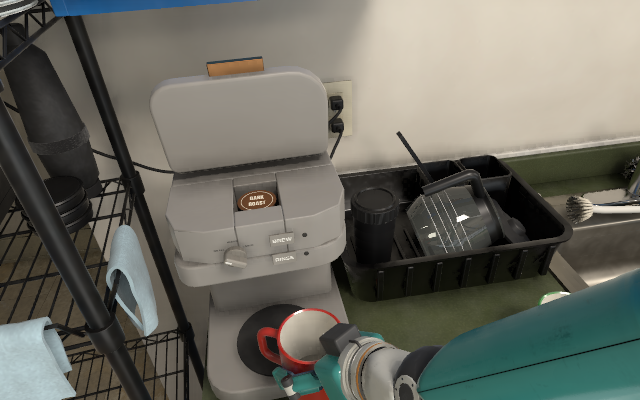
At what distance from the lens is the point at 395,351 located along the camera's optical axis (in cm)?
41.2

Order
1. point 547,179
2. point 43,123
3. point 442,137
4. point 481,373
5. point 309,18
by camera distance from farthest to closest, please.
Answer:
point 547,179 → point 442,137 → point 309,18 → point 43,123 → point 481,373

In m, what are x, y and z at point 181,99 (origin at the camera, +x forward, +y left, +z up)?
(0.462, 0.150, 0.109)

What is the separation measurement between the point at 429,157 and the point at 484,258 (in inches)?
12.56

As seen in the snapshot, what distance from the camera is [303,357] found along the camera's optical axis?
0.597 metres

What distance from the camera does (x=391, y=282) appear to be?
0.722 meters

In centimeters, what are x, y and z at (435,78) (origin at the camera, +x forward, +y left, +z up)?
(86.4, -23.4, 24.6)

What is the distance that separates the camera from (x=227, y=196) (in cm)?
51.0

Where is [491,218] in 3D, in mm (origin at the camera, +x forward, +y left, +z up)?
(704, -283, -31)

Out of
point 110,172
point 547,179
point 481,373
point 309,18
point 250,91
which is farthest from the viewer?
point 547,179

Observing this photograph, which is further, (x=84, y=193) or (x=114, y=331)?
(x=84, y=193)

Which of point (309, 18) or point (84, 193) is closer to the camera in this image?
point (84, 193)

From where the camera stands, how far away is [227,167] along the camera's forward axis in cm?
56.3

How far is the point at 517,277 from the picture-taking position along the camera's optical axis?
752mm

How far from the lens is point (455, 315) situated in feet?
2.378

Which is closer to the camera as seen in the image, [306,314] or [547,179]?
[306,314]

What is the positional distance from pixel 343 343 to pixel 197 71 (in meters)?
0.575

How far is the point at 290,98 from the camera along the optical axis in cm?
48.7

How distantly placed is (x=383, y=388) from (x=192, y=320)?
897 millimetres

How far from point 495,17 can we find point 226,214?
2.171 ft

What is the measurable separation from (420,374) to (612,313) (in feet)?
0.520

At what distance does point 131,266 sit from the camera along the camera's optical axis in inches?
20.58

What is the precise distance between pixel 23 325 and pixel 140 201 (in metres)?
0.403
